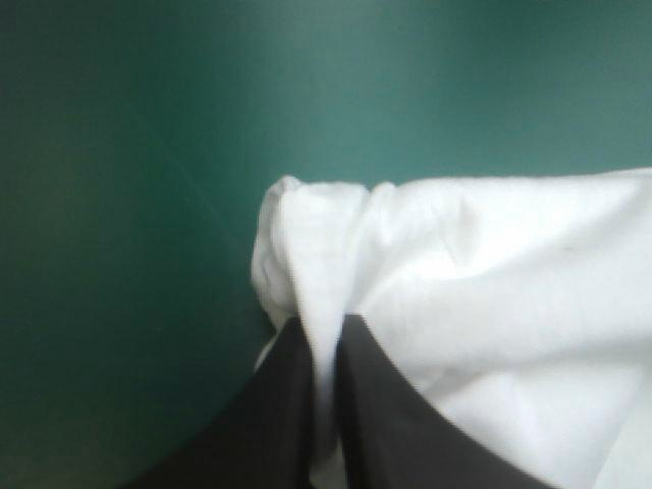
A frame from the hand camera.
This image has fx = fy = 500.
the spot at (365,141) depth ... 19 centimeters
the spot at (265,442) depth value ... 7 centimeters
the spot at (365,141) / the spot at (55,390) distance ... 13 centimeters
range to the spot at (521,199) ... 17 centimeters
